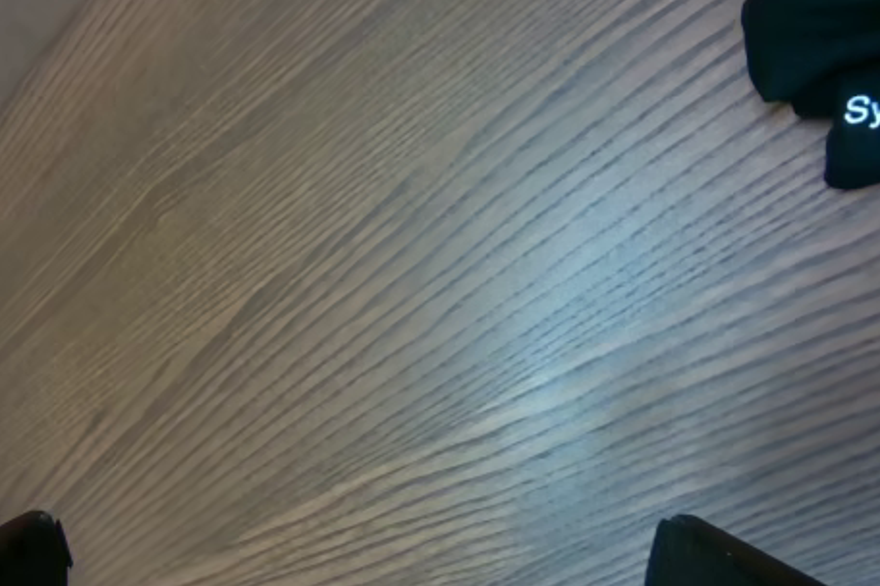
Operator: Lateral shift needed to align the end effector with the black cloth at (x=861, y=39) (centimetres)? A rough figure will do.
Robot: right: 17
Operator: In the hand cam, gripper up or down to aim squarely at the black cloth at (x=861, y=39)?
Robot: up
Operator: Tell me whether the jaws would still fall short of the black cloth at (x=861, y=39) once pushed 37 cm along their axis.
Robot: No
